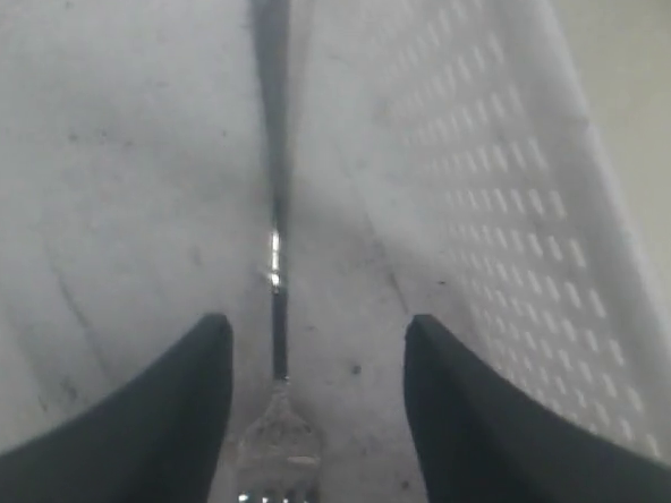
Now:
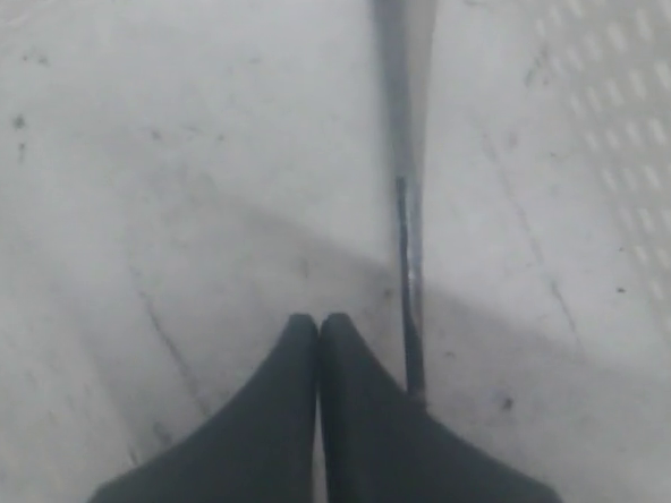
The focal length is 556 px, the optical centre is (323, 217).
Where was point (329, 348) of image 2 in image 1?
on the gripper
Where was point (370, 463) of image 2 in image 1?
on the gripper
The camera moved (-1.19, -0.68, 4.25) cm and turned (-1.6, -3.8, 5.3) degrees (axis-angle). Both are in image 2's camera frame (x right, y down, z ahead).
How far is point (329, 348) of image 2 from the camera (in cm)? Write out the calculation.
In image 1: it moves with the camera, so can't triangulate
Depth ~ 9.9 cm
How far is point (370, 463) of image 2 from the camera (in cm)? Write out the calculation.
In image 1: it moves with the camera, so can't triangulate
Depth ~ 6.2 cm
